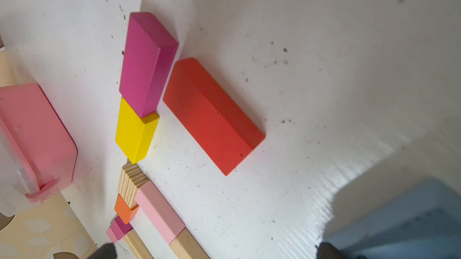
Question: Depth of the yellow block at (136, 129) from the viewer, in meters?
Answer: 0.162 m.

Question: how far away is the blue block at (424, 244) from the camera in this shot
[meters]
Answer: 0.071 m.

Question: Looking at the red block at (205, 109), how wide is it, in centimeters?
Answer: 3.0 cm.

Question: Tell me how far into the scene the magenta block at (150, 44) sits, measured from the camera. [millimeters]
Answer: 115 mm.

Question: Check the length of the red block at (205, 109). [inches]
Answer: 2.3 in.

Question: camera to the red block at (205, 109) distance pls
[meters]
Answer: 0.107 m.

